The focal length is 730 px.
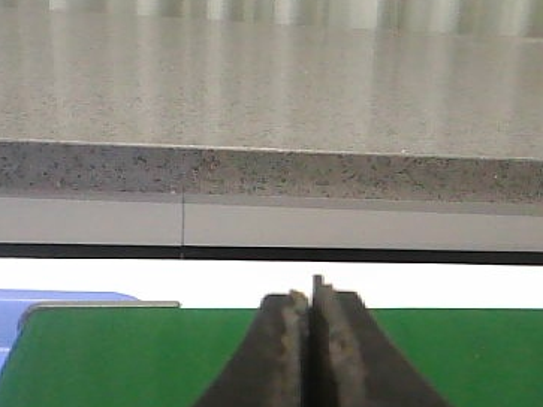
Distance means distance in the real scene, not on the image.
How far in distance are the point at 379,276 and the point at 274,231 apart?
92mm

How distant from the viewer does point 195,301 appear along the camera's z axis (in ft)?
1.744

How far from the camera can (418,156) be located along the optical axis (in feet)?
1.850

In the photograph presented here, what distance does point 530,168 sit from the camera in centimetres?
57.6

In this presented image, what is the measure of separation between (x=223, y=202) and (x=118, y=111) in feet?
0.425

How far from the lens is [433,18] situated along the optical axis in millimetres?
1042

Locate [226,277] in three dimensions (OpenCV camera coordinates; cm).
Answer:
(-3.4, 5.6, 56.5)

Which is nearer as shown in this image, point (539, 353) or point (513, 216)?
point (539, 353)

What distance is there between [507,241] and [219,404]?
0.565 metres

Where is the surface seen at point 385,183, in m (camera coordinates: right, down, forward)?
(0.090, -0.016, 0.574)

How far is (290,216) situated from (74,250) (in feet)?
0.574

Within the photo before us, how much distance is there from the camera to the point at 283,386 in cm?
9.0

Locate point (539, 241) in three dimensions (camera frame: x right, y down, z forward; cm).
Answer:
(22.6, 3.2, 61.4)

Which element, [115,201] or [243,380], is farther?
[115,201]

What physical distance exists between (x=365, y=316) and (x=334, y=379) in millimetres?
18

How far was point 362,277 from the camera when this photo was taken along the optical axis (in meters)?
0.569

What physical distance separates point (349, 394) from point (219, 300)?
45.2cm

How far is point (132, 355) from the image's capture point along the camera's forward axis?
0.354 meters

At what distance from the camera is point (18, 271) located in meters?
0.562

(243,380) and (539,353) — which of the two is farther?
(539,353)

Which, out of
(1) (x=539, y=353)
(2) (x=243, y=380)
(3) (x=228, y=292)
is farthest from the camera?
(3) (x=228, y=292)

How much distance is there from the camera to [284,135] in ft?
1.940

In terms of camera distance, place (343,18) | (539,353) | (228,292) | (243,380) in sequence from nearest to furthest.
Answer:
(243,380) → (539,353) → (228,292) → (343,18)
